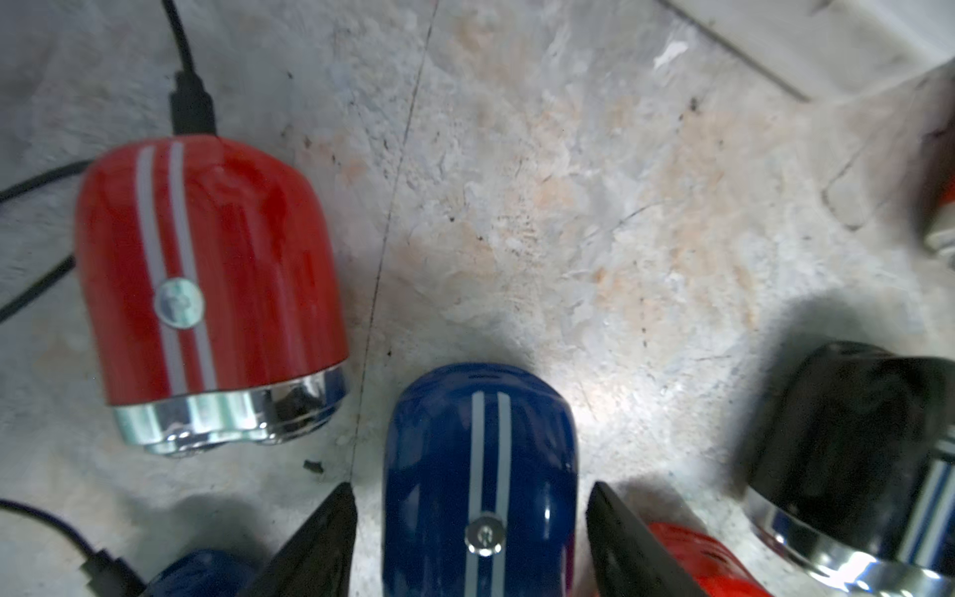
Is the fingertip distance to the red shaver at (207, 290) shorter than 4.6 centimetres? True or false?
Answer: false
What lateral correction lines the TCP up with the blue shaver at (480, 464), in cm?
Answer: right by 0.2
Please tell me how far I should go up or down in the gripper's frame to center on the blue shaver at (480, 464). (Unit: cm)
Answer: up by 1.8
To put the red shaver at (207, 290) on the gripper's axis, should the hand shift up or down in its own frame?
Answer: up
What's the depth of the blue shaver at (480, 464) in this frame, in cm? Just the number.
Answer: 8.1
